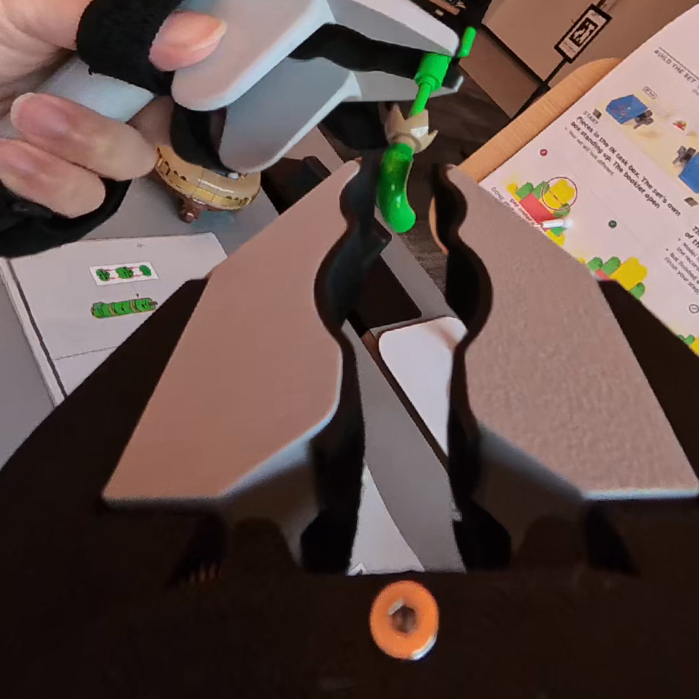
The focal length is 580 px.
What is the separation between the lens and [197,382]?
8.3 cm

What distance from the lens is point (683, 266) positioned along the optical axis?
1.352 ft

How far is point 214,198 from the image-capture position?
0.506 m

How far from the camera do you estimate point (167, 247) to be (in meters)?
0.499

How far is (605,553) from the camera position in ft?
0.213

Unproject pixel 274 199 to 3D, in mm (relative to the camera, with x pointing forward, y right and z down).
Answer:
(636, -81, -172)

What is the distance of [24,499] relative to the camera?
0.073 meters

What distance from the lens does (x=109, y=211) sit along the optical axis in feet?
0.683

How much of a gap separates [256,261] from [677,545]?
0.234ft

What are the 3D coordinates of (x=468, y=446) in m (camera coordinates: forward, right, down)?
(0.075, 0.015, 0.011)

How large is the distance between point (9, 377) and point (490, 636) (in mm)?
378

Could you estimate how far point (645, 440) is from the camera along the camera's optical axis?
0.070 metres

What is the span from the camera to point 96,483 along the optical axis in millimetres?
74

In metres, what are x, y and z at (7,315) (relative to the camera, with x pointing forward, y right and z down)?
(0.394, -0.209, -0.029)
